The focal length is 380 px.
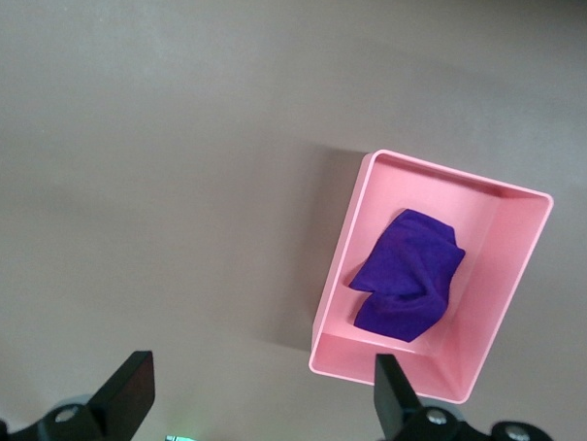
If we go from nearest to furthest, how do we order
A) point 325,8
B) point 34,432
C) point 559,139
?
point 34,432
point 325,8
point 559,139

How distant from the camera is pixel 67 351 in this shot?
0.633 m

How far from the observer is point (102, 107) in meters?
0.538

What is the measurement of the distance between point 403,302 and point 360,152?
236mm

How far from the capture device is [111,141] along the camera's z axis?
54.9cm

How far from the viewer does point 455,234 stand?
58.4cm

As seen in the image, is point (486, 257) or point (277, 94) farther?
point (486, 257)

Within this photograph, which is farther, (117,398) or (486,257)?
(486,257)

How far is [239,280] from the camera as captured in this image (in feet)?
1.967

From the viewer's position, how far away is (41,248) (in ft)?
1.930

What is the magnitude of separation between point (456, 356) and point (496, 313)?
113 mm

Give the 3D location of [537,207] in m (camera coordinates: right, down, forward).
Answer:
(0.321, -0.017, 0.490)

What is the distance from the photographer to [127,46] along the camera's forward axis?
51.9cm

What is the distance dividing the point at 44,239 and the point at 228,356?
35.0cm

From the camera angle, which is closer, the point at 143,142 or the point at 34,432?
the point at 34,432

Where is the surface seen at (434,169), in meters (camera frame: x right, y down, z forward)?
(0.192, -0.069, 0.511)

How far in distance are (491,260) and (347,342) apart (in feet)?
0.844

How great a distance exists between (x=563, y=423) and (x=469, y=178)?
51.0 centimetres

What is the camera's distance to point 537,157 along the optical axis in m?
0.554

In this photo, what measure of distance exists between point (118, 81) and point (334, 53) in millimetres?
305

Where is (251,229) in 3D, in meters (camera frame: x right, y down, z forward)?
(-0.064, 0.014, 0.579)

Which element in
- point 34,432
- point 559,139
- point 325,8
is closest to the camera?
point 34,432

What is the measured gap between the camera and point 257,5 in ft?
1.661
